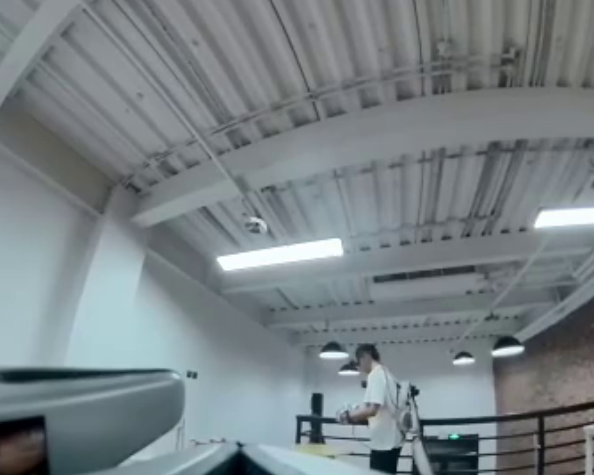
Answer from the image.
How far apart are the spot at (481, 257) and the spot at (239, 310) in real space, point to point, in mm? Somewhere around 3578 mm.
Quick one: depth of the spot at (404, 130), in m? That's 1.721 m.
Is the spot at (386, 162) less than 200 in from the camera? yep
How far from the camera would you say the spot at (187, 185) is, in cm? Close to 218.4 cm.
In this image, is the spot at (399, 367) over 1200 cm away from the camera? nope
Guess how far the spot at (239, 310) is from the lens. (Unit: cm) I'd say 427.1 cm.
